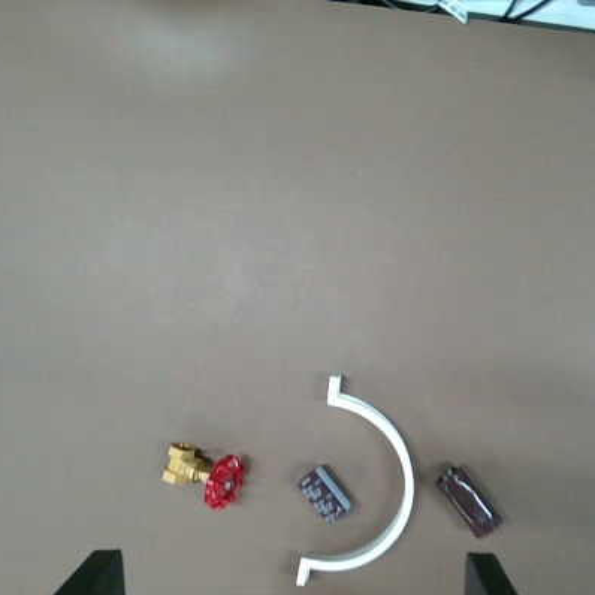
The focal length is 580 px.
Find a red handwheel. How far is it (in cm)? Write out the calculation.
Location: (227, 474)
Opposite edges: (210, 507), (238, 457)
Apparent span = sqrt((238 - 210)**2 + (507 - 457)**2) = 57 px
Real span ~ 5.1 cm
Depth = focal length * real span / apparent span = 580 * 5.1 / 57 = 51.9 cm
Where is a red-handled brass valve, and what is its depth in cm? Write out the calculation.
Location: (187, 467)
Opposite edges: (166, 467), (240, 486)
Apparent span = sqrt((240 - 166)**2 + (486 - 467)**2) = 76 px
Real span ~ 7.2 cm
Depth = focal length * real span / apparent span = 580 * 7.2 / 76 = 54.9 cm
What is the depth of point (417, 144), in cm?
52.5
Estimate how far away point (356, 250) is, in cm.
53.7
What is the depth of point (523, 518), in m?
0.53
